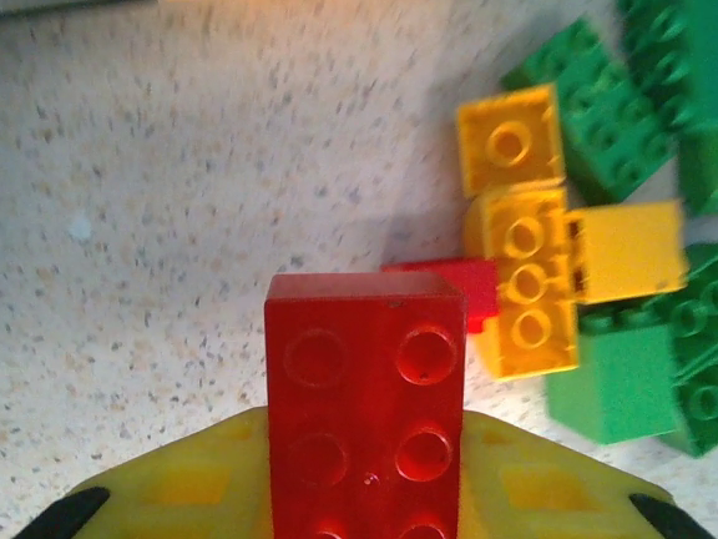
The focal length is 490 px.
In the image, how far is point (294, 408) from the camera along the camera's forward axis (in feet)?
0.255

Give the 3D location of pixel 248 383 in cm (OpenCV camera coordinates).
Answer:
(-3.9, 4.0, 17.3)

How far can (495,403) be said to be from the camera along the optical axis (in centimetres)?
19.2

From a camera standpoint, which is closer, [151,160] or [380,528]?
[380,528]

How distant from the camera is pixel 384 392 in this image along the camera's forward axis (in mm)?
79

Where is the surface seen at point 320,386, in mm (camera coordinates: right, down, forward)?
(-6, 19, 78)

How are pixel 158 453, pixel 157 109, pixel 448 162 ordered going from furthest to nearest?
pixel 448 162, pixel 157 109, pixel 158 453

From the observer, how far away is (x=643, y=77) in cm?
18.8

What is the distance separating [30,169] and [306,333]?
0.136 meters

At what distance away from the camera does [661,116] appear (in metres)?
0.179

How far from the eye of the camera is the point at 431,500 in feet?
0.269

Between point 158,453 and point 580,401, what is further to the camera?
point 580,401

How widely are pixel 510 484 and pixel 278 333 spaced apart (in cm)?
3.9

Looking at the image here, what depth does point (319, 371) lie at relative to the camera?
77 mm

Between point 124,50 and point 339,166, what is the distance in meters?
0.083

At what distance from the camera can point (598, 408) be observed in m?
0.165

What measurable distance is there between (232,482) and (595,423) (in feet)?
0.470

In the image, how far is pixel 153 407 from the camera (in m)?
0.167

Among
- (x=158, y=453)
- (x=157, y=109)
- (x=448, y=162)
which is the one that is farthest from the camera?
(x=448, y=162)

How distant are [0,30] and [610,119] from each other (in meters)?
0.211

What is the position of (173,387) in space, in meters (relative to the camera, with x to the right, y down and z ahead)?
(-0.064, 0.041, 0.168)

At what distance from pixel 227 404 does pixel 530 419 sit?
11.8 centimetres
